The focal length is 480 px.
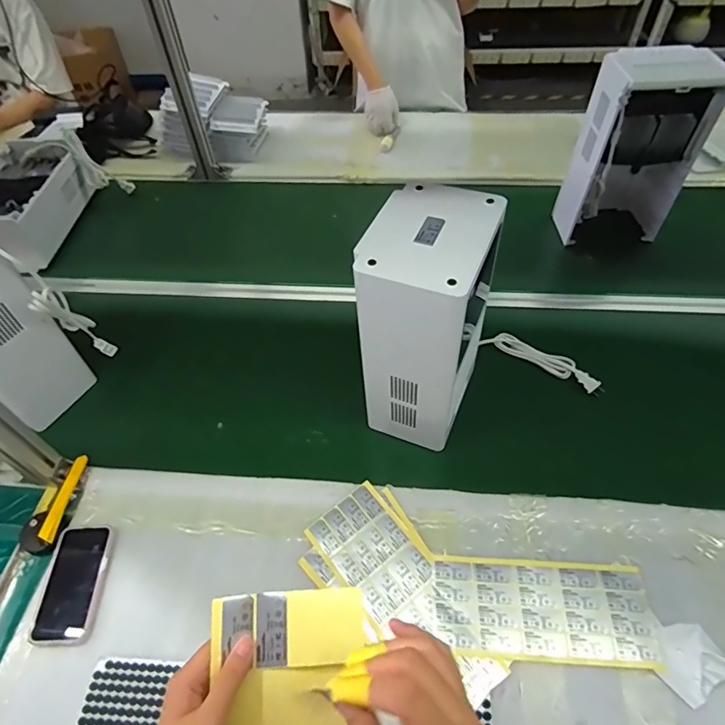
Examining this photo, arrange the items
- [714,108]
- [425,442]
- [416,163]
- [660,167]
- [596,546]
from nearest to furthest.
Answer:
[596,546] < [425,442] < [714,108] < [660,167] < [416,163]

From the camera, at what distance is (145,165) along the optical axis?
135.7 cm

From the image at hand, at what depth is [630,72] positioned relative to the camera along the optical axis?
83.2cm

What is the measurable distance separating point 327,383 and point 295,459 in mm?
169

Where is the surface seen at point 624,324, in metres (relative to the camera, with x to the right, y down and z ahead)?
(0.467, -0.068, 0.856)

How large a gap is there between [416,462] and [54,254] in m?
0.968

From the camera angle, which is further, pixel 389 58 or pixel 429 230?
pixel 389 58

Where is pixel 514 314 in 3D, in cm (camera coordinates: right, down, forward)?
(29.2, -9.3, 92.2)

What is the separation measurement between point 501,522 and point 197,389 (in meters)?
0.607

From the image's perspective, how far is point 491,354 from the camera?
2.938 ft

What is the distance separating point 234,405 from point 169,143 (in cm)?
84.2

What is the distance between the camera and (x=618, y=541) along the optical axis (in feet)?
2.213

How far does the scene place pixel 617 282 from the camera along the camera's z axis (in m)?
1.037

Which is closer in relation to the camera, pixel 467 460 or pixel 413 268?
pixel 413 268

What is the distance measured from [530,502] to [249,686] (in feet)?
1.549

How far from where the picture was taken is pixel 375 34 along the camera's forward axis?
4.406 feet

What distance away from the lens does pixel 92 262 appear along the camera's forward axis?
3.922ft

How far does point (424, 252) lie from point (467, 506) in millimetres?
377

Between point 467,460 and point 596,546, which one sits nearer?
point 596,546

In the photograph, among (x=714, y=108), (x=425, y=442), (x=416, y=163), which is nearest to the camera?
(x=425, y=442)

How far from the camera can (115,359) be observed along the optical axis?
34.66 inches

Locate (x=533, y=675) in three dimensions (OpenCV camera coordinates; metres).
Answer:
(0.210, 0.382, 0.588)

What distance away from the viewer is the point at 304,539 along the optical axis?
69.0 centimetres
